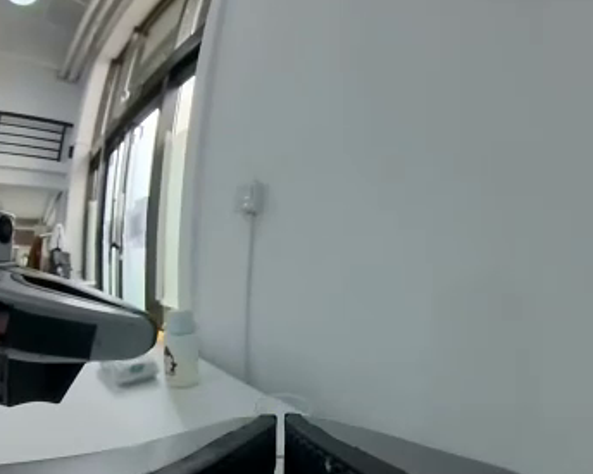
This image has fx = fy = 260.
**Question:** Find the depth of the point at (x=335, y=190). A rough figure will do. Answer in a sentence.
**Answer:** From the viewpoint of this photo, the point at (x=335, y=190) is 60 cm away.

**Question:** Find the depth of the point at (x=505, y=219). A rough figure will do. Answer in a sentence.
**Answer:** From the viewpoint of this photo, the point at (x=505, y=219) is 39 cm away.

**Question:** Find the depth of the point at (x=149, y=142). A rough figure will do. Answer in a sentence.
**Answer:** From the viewpoint of this photo, the point at (x=149, y=142) is 193 cm away.

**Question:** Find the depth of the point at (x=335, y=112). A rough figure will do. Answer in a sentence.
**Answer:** From the viewpoint of this photo, the point at (x=335, y=112) is 62 cm away.

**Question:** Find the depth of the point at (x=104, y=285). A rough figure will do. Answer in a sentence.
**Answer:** From the viewpoint of this photo, the point at (x=104, y=285) is 247 cm away.

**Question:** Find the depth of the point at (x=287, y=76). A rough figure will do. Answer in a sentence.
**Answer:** From the viewpoint of this photo, the point at (x=287, y=76) is 72 cm away.

